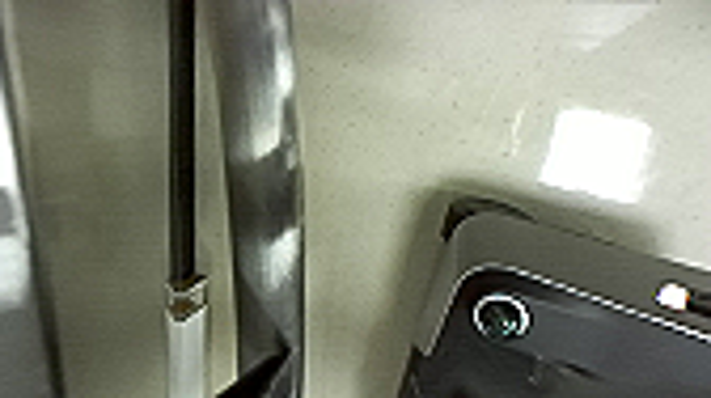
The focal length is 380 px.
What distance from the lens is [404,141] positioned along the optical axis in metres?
0.691

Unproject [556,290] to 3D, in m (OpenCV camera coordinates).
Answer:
(0.204, 0.092, 0.386)

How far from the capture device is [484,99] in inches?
25.01

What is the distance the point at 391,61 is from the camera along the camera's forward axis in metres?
0.669

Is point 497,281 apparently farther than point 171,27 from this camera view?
No

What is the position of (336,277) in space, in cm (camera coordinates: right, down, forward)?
(-3.8, 16.5, 80.5)

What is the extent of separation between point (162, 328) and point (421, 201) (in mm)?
587

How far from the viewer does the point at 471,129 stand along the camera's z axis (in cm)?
65.1

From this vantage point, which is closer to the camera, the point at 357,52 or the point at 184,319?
the point at 357,52

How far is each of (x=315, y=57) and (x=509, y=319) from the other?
0.554m

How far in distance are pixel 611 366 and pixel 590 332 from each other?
4.0cm

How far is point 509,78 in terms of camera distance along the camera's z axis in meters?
0.618

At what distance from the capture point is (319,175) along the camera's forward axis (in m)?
0.766

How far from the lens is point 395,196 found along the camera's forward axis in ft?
2.360

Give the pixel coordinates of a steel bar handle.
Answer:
(260, 192)

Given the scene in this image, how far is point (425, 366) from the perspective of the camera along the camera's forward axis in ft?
1.550

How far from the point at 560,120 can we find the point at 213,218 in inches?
28.32
